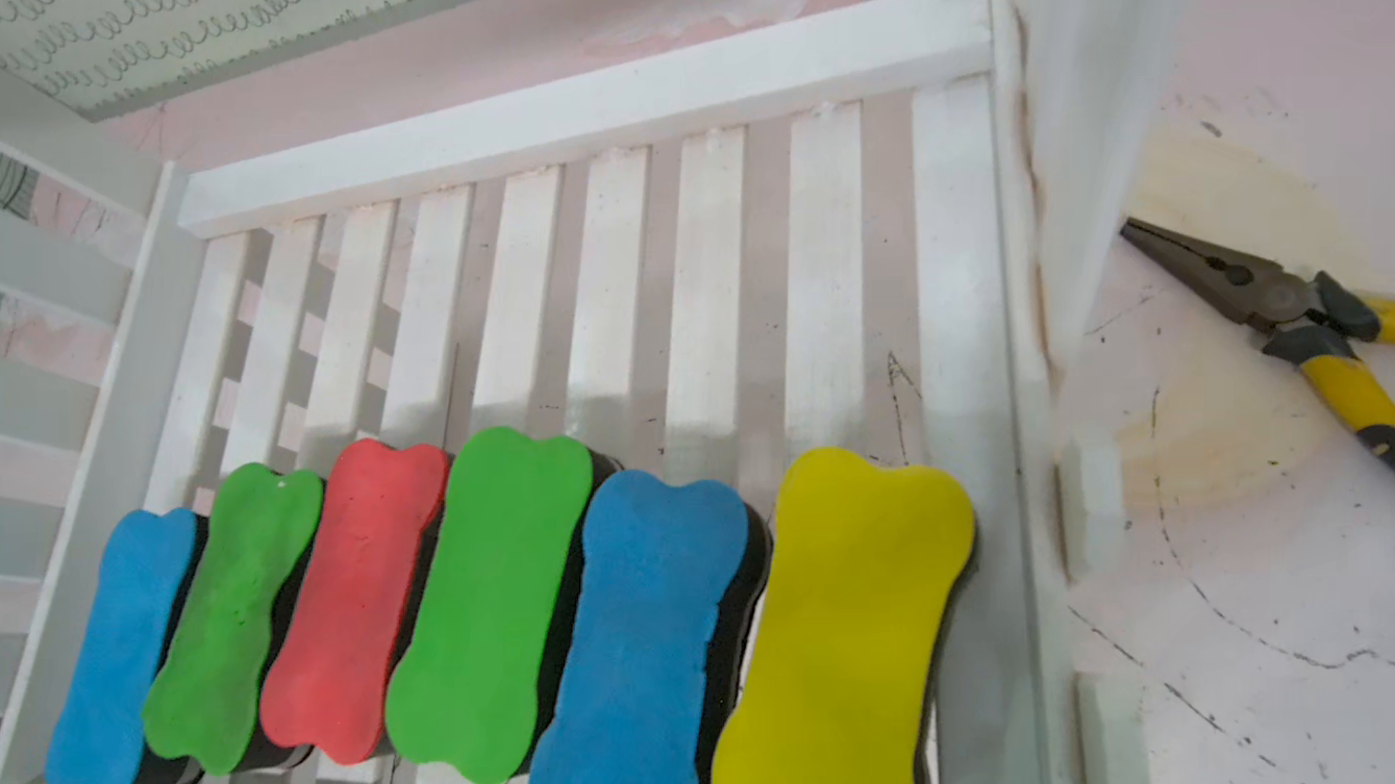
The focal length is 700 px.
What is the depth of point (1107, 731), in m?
0.10
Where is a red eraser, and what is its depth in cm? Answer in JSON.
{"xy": [384, 486], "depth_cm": 17.4}
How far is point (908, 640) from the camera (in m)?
0.13
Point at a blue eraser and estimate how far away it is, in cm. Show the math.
Pixel: (676, 548)
Opposite edges: (568, 656), (735, 685)
Apparent span = sqrt((735 - 568)^2 + (685 - 656)^2) = 169 px
Real span ≈ 3.6 cm
Distance = focal length * real span / apparent span = 700 * 3.6 / 169 = 14.9 cm
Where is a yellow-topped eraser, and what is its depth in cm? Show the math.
Pixel: (815, 756)
Opposite edges: (755, 642), (926, 684)
Apparent span = sqrt((926 - 755)^2 + (684 - 642)^2) = 176 px
Real span ≈ 3.3 cm
Distance = focal length * real span / apparent span = 700 * 3.3 / 176 = 13.1 cm
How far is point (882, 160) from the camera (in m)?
0.18
